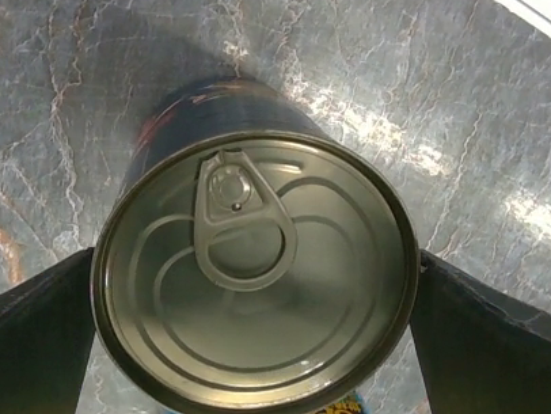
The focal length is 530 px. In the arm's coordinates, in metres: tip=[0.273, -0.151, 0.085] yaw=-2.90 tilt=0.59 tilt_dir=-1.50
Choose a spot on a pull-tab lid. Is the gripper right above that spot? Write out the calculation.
Pull-tab lid: at (255, 276)
Spot straight below the gripper: (251, 269)
Error right in the image: about -0.002 m
Error up in the image: about 0.010 m
Image right, in the arm's axes = (cos(yaw), sin(yaw)) = (cos(-2.90), sin(-2.90)) = (-0.971, -0.239)
Image up, in the arm's axes = (-sin(yaw), cos(yaw)) = (0.239, -0.971)
Move = error right * image right + error up * image up = -0.002 * (-0.971, -0.239) + 0.010 * (0.239, -0.971) = (0.004, -0.009) m
Goal = tip + move = (0.273, -0.151) + (0.004, -0.009) = (0.277, -0.160) m
Distance to move = sqrt(0.004^2 + (-0.009)^2) = 0.010 m
Lined up (within 0.02 m)? 0.010 < 0.02, so yes
